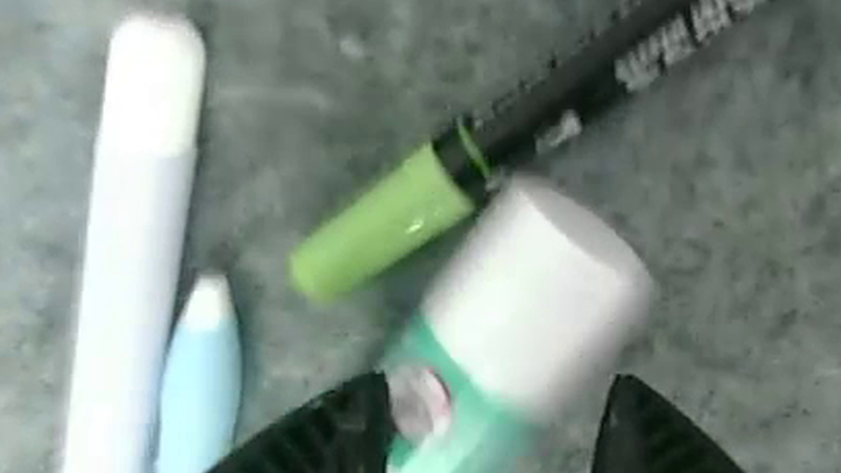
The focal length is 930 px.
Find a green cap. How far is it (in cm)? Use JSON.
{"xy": [385, 224], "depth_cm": 10.9}
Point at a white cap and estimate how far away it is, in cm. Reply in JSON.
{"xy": [523, 304], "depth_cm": 10.3}
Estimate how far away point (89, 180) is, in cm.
11.9
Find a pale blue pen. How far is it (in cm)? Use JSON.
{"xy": [197, 385], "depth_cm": 12.3}
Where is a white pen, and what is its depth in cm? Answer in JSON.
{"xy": [131, 300], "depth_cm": 11.6}
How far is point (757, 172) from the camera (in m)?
0.11
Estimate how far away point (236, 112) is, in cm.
11.4
